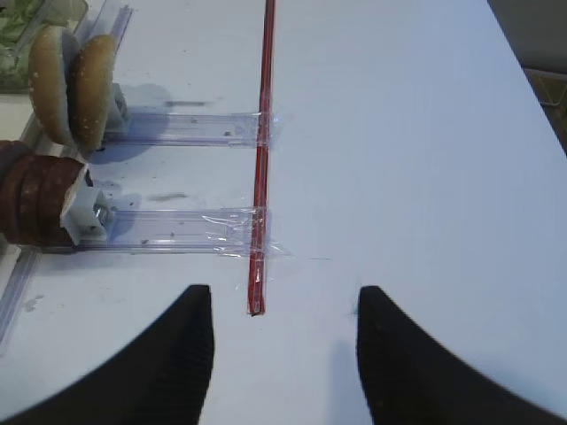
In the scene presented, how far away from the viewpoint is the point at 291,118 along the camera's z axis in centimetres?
34.4

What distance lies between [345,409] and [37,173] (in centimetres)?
20.3

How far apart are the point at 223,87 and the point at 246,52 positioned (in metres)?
0.05

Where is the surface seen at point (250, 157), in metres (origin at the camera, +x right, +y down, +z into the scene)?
(-0.026, -0.031, 0.318)

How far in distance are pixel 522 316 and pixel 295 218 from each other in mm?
143

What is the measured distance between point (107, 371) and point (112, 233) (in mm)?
214

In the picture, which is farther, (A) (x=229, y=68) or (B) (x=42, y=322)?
(A) (x=229, y=68)

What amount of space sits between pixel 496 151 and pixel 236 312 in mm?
222

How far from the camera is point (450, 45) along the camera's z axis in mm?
403

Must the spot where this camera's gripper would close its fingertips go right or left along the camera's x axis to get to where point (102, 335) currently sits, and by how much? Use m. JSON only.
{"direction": "left", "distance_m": 0.100}

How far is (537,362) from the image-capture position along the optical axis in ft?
0.75

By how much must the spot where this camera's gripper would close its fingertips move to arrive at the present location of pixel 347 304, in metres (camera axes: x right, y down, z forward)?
(0.036, 0.027, 0.130)

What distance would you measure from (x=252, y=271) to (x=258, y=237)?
0.02 m

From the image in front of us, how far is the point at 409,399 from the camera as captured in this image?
2.95 inches

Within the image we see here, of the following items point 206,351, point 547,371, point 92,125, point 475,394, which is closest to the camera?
point 475,394

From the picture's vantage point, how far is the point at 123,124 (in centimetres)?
32.1

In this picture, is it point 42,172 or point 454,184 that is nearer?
point 42,172

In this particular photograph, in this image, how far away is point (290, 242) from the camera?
0.27 meters

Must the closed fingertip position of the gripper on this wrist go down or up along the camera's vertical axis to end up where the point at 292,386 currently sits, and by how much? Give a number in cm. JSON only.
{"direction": "down", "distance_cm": 6.3}

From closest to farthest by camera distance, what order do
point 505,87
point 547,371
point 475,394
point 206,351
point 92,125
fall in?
point 475,394 < point 206,351 < point 547,371 < point 92,125 < point 505,87

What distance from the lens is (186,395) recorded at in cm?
9.5

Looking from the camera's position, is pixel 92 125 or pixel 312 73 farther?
pixel 312 73

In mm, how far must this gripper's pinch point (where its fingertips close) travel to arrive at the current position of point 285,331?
127

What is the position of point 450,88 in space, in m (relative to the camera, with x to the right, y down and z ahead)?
(0.139, -0.094, 0.367)

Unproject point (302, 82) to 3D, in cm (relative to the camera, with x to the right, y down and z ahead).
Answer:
(1.4, -10.0, 37.1)

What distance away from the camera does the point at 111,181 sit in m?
0.30

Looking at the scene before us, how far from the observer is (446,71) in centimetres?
38.0
